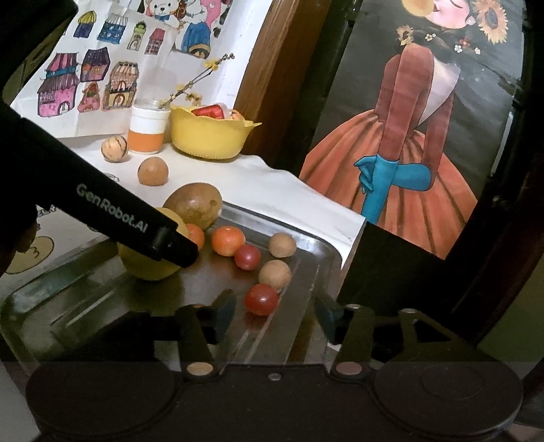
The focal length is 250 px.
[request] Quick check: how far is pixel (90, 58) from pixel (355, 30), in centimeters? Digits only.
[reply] 76.1
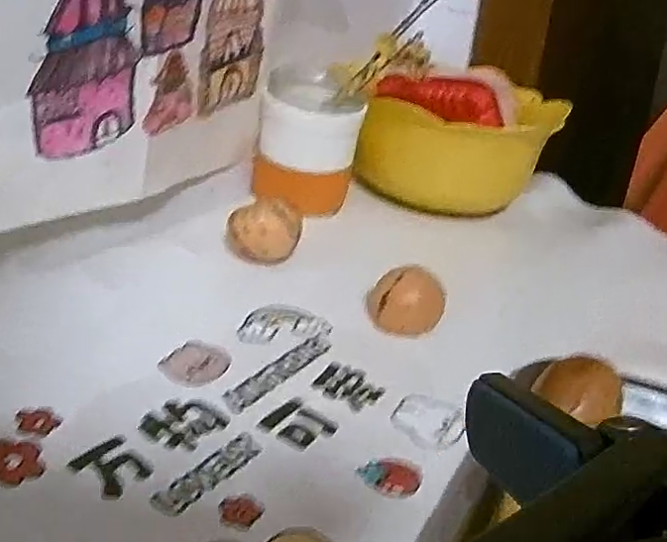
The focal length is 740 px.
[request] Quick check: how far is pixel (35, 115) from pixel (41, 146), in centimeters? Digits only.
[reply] 2.0
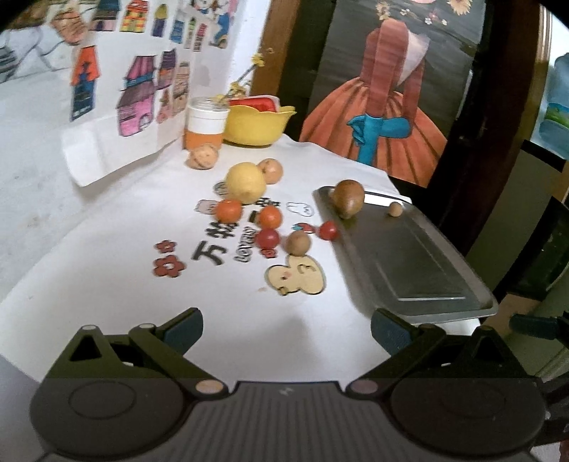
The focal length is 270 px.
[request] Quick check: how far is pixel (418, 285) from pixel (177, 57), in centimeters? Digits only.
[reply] 48.9
